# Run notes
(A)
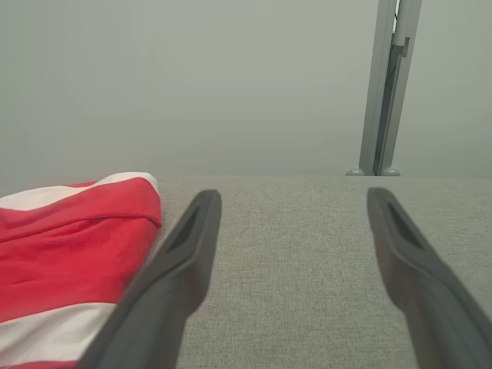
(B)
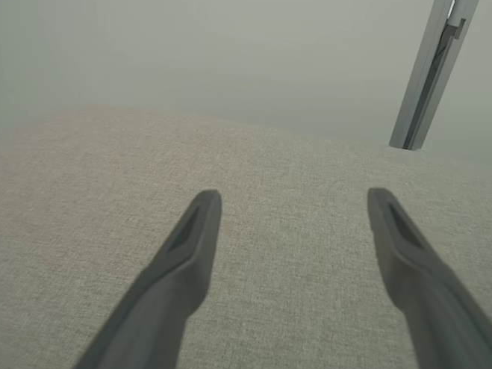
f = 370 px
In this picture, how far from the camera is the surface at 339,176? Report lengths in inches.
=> 13.7
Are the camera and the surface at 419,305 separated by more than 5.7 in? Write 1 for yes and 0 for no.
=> 0
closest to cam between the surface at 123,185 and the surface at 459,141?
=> surface at 123,185
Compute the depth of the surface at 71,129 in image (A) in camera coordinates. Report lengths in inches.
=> 30.1
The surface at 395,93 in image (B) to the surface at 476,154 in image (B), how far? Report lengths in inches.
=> 8.6
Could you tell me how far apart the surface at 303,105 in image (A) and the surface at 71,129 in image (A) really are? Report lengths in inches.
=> 17.8
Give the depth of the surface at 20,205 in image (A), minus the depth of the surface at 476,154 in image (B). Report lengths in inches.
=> -14.1
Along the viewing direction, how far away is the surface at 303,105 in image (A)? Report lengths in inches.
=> 26.8
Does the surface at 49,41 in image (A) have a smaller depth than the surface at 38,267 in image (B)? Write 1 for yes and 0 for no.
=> 0
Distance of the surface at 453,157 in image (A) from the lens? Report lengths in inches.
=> 27.4
